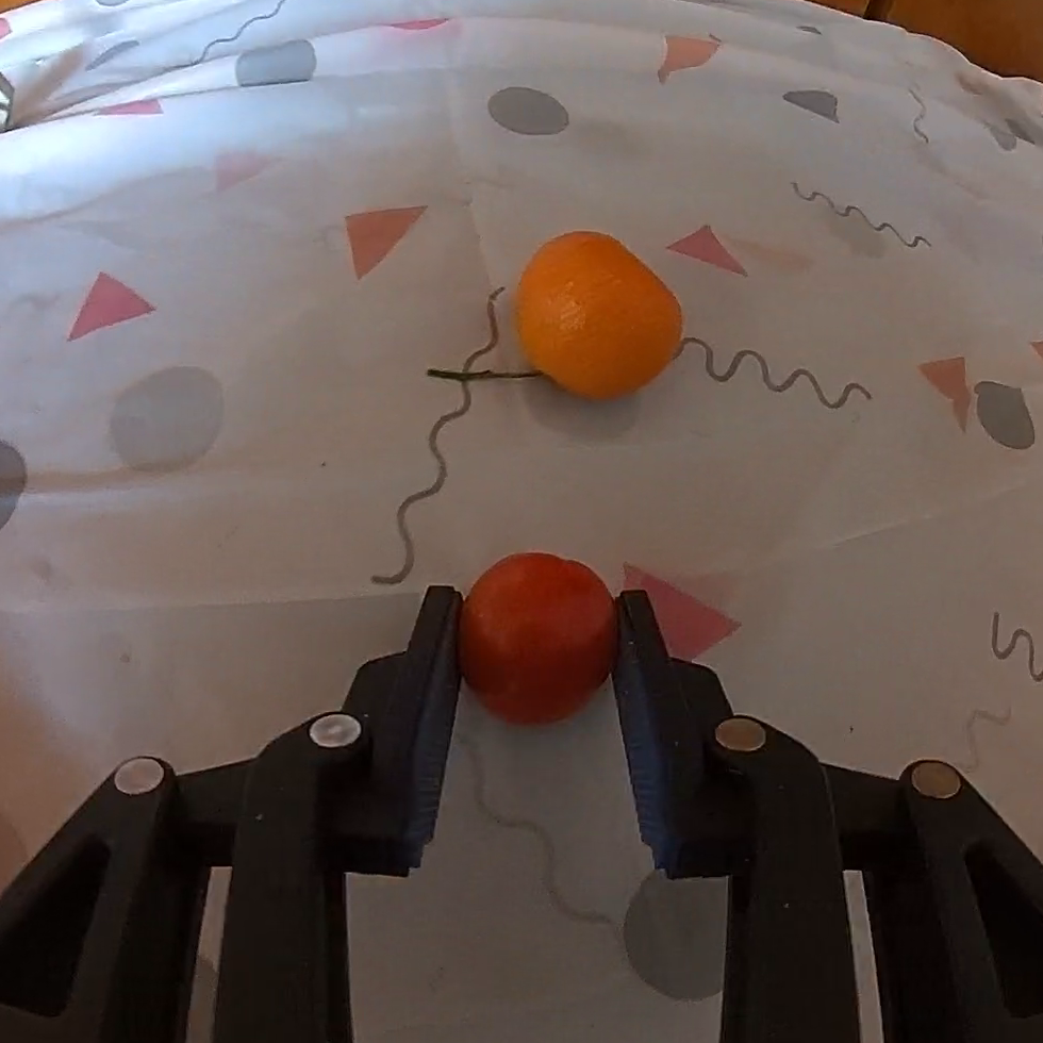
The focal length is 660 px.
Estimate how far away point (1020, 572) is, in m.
0.148
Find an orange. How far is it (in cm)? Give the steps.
Position in the image: (594, 316)
Opposite edges: (529, 261), (655, 376)
Size in the image = sqrt((655 - 529)**2 + (376 - 261)**2) = 171 px
Real size ~ 3.9 cm
Depth = focal length * real size / size in the image = 660 * 3.9 / 171 = 15.1 cm
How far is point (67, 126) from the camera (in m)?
0.170
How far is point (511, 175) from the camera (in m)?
0.202
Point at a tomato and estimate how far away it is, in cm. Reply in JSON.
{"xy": [535, 638], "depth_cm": 10.1}
